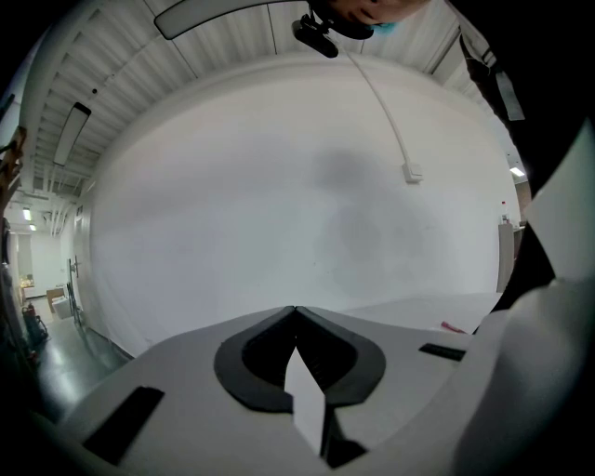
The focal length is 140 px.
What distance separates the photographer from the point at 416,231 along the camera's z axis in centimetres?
53.4

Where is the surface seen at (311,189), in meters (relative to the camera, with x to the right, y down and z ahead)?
(0.066, -0.201, 0.573)

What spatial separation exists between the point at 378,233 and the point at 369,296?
0.27 meters

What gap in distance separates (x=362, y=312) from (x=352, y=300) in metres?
0.06

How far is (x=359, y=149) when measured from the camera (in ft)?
1.85

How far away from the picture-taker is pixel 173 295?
0.61 meters

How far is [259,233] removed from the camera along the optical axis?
1.920 feet

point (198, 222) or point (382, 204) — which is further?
point (198, 222)

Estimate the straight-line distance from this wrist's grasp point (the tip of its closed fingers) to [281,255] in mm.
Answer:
471

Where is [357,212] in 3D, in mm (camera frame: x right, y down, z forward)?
(256, -102, 555)

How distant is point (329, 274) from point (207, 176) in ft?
2.48

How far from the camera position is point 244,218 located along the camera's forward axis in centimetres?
59.4

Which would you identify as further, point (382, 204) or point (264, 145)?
point (264, 145)

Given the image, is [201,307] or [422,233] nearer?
[422,233]

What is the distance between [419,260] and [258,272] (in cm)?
73.9

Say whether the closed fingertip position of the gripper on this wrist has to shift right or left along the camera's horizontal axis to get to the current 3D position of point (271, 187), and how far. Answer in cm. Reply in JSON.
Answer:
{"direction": "left", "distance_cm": 11.4}

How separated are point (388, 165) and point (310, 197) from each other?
0.41m

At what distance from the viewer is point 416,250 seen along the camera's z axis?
0.53 metres

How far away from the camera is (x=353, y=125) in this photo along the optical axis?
57.0cm

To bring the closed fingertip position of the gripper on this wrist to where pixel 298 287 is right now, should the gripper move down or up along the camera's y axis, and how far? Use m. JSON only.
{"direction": "down", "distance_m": 0.160}

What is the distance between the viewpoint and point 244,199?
597 millimetres

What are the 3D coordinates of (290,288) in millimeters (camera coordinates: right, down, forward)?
(-24, 218, 568)

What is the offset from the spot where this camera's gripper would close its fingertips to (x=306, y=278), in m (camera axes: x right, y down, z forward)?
(0.034, 0.119, 0.455)

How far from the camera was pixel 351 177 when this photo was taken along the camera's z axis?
22.09 inches

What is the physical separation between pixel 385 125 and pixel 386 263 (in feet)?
2.34
